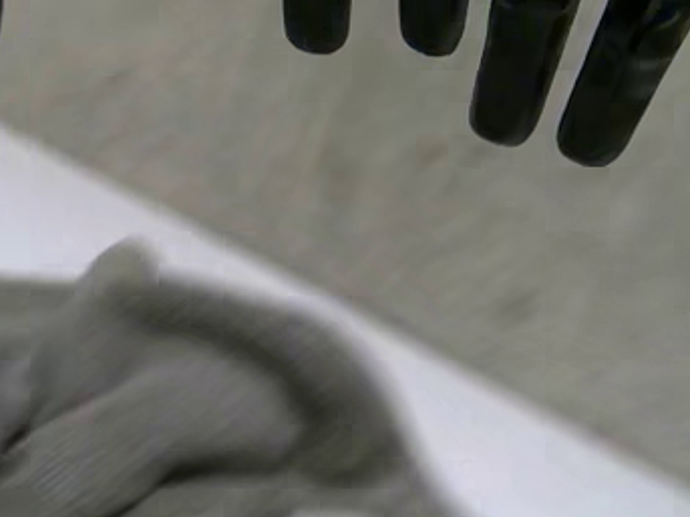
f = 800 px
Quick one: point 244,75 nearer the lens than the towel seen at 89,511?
no

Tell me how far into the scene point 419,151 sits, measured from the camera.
It's 64.1 centimetres away.

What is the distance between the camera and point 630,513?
The depth is 54.0 centimetres.

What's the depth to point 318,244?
Its depth is about 68.9 centimetres.

